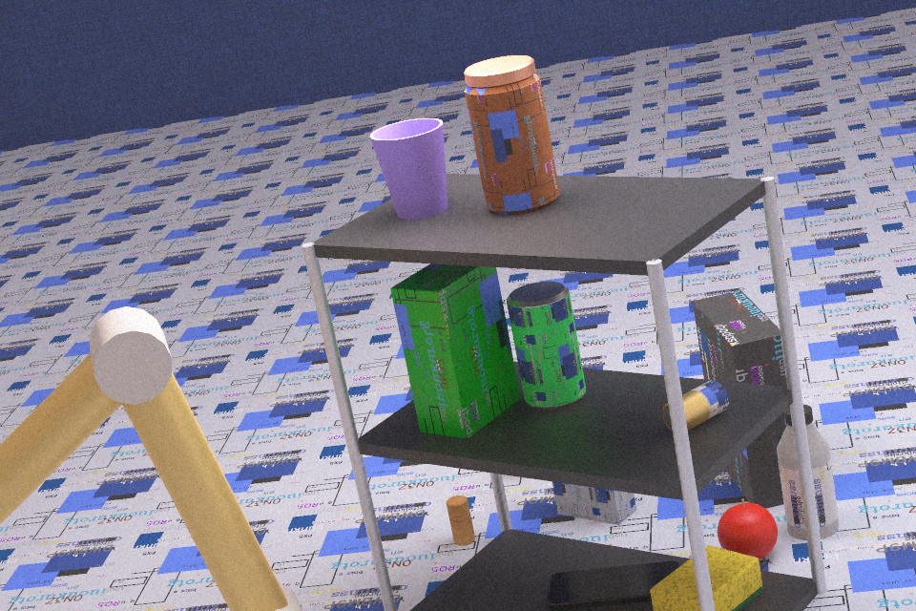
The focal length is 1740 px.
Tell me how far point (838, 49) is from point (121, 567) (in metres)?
2.460

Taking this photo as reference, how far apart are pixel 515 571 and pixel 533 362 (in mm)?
297

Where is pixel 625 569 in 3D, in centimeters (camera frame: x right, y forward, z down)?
(18.5, 191.4, 29.1)

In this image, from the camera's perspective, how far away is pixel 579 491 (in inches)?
81.76

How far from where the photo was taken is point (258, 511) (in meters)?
2.280

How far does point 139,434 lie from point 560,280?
1.346 metres

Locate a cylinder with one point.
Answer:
(460, 520)

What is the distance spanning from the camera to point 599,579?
1.905 m

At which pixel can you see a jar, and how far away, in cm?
[510, 135], 169.2 cm

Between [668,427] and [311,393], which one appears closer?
[668,427]

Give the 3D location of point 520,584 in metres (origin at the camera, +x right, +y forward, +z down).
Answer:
(0.070, 1.942, 0.312)

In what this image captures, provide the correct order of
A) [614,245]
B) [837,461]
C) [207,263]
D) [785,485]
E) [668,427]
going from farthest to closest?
[207,263], [837,461], [785,485], [668,427], [614,245]

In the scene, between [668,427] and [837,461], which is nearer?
[668,427]

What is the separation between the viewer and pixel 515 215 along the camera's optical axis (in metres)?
1.726

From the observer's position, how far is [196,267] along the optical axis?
11.033ft

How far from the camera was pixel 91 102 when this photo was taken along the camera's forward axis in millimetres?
4657

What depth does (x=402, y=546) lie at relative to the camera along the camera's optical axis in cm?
211.1

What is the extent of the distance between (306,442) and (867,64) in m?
1.950

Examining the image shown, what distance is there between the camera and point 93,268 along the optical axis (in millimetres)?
3488
